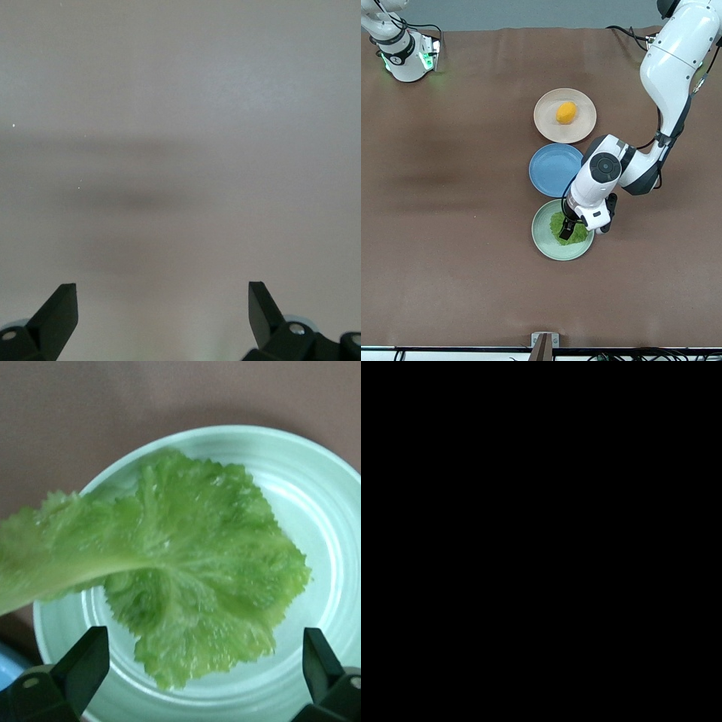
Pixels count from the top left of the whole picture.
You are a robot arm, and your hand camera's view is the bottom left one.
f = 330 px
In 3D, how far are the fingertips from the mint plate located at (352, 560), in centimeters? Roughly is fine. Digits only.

10

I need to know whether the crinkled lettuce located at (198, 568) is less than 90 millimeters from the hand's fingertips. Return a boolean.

True

